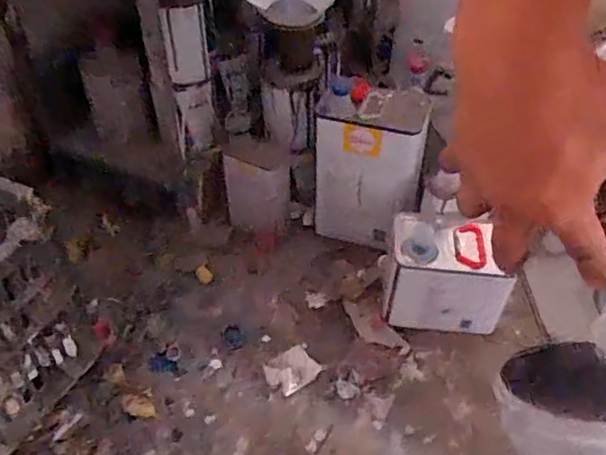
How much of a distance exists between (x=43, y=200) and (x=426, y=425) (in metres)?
0.689

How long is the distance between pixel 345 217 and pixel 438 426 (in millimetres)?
363

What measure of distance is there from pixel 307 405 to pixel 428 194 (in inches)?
14.19

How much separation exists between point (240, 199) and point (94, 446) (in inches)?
18.49

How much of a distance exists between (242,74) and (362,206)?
305mm

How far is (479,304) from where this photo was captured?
82.7 centimetres

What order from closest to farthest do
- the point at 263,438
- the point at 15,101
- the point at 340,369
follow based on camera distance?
the point at 263,438
the point at 340,369
the point at 15,101

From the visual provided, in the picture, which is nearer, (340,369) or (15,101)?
(340,369)

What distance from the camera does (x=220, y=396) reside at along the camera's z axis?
0.804m

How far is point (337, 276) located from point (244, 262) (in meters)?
0.164

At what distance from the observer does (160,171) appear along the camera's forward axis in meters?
1.001

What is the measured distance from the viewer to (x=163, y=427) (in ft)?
2.510

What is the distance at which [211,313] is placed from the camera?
3.027ft

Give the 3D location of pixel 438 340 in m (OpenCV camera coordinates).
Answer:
(0.206, 0.171, 0.868)

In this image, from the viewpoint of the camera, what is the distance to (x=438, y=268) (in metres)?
0.797

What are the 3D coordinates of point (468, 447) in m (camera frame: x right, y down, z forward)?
(0.216, 0.287, 0.743)

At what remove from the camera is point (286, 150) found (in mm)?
1026

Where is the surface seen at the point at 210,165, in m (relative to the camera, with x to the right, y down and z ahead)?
(-0.163, -0.110, 1.013)

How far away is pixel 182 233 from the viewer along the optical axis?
1013mm

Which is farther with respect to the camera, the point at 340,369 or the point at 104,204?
the point at 104,204

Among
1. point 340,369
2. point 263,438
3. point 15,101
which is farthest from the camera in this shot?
point 15,101

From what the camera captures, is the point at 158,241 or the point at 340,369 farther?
the point at 158,241

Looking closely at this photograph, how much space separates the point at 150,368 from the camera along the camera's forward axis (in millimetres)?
839
